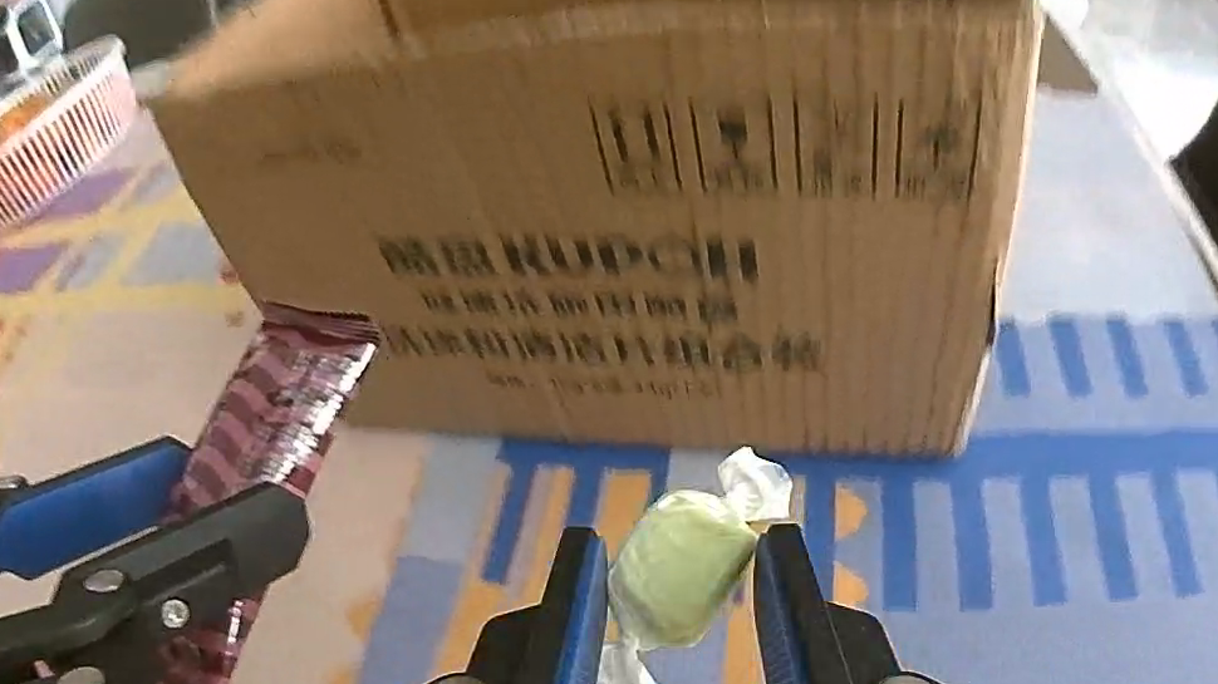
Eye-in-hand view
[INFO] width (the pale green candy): 0.7 in
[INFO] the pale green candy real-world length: 1.1 in
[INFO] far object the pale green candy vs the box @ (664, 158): the box
